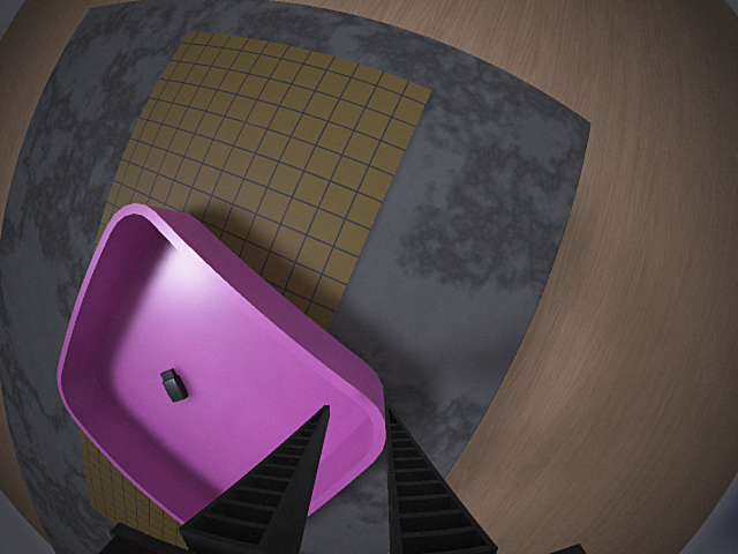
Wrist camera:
depth reading for pixel 88,380 = 206 mm
front-most of pixel 612,27, the bin @ 216,362 = The bin @ 216,362
distance from camera to the plug @ 174,386 = 208 mm
pixel 353,485 distance from viewpoint = 227 mm
measured depth of pixel 451,425 = 221 mm
pixel 702,181 depth estimate = 931 mm
pixel 611,327 camera range = 995 mm
